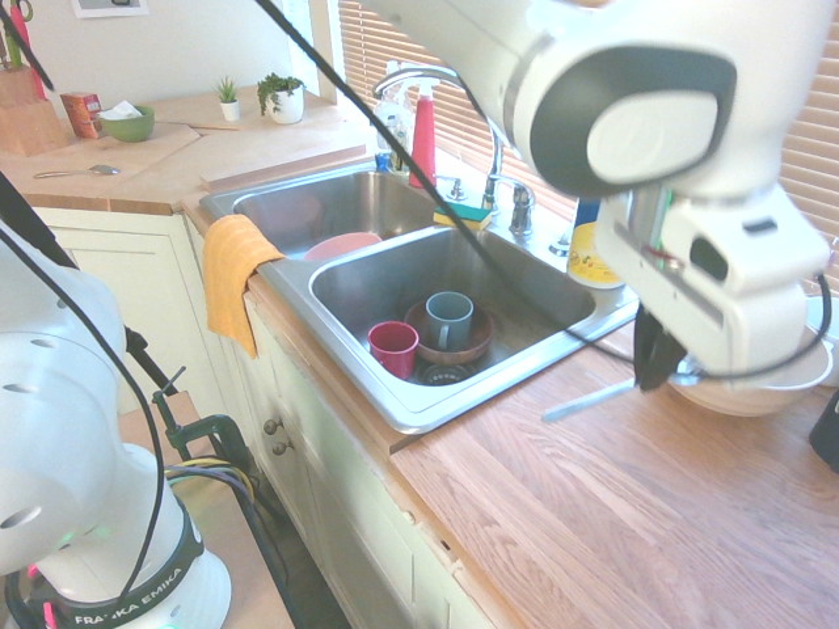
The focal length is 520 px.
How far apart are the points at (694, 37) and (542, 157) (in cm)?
9.2
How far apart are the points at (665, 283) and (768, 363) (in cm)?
9.2
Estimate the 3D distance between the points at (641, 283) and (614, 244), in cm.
4.7
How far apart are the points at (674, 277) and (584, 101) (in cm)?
18.5
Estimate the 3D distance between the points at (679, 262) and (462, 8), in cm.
23.3
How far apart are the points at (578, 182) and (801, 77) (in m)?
0.13
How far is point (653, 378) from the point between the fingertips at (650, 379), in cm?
2.5
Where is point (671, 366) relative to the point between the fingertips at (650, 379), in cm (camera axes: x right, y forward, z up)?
0.5, -3.1, 1.5
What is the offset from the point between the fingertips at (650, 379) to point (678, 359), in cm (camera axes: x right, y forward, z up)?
0.8, -3.7, 2.2
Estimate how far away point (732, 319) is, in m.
0.34
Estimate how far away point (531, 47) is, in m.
0.30
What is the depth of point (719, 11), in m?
0.26
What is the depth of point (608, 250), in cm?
47.1
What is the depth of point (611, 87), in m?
0.26
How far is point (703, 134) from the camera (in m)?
0.28
